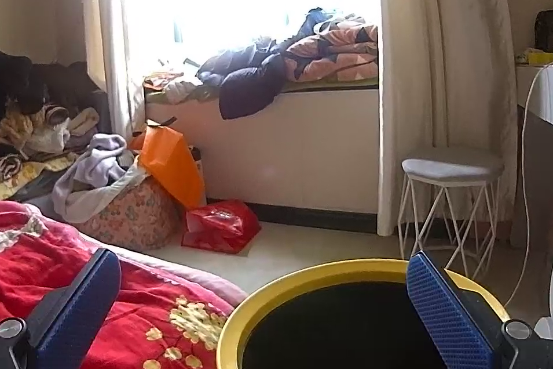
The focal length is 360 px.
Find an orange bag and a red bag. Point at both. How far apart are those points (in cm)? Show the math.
Orange bag: pixel (171, 161), depth ≈ 167.0 cm
Red bag: pixel (220, 224), depth ≈ 160.9 cm
Difference in the image plane ≈ 38.1 cm
Depth difference = 167.0 − 160.9 = 6.1 cm
Straight-line distance = √(difference in the image plane² + depth difference²) = √(38.1² + 6.1²) = 38.6 cm
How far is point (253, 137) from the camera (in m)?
1.753
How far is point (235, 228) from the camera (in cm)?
160.7
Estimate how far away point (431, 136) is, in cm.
125.6
